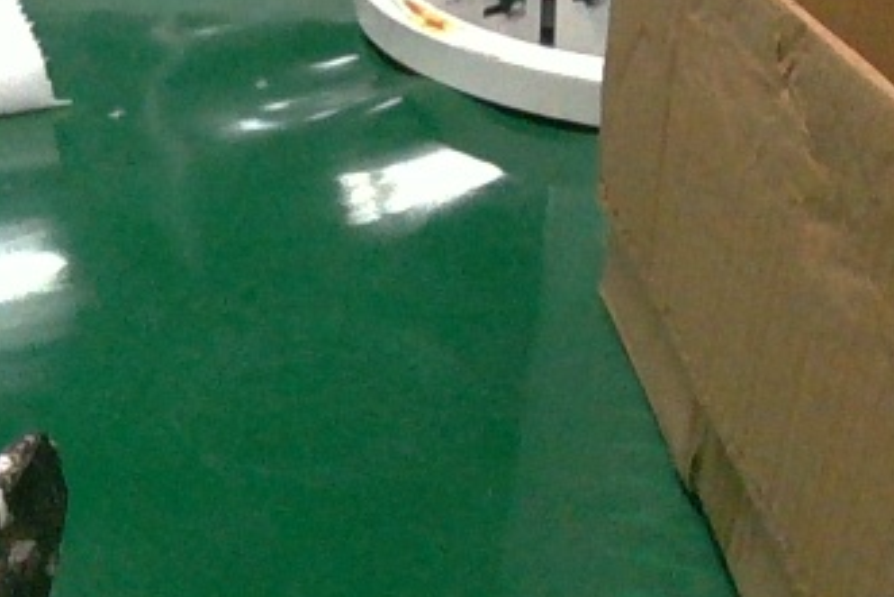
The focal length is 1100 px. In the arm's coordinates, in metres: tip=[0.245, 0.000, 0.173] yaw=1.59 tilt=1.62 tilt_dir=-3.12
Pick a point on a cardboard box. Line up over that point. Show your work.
Cardboard box: pixel (852, 268)
Where the gripper would land: below the image
Gap right in the image ≈ 0.093 m
Gap up in the image ≈ 0.148 m
Image right, in the arm's axes = (cos(yaw), sin(yaw)) = (cos(1.59), sin(1.59)) = (-0.019, 1.000)
Image up, in the arm's axes = (-sin(yaw), cos(yaw)) = (-1.000, -0.019)
Move = gap right · image right + gap up · image up = 0.093 · (-0.019, 1.000) + 0.148 · (-1.000, -0.019) = (-0.150, 0.090) m
New position = tip + move = (0.245, 0.000) + (-0.150, 0.090) = (0.095, 0.090) m
Length of the move = √((-0.150)² + 0.090²) = 0.175 m
Lined up to begin with (within 0.02 m)? 0.175 ≥ 0.02, so no
